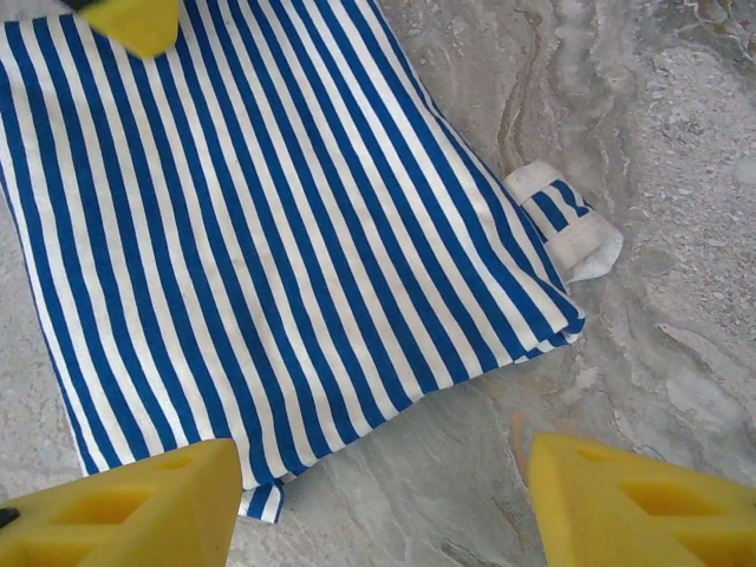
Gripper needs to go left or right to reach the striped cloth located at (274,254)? Left.
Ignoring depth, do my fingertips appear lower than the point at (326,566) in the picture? No.
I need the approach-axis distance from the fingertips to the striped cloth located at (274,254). 0.090 m.
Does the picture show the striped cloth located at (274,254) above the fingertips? Yes.
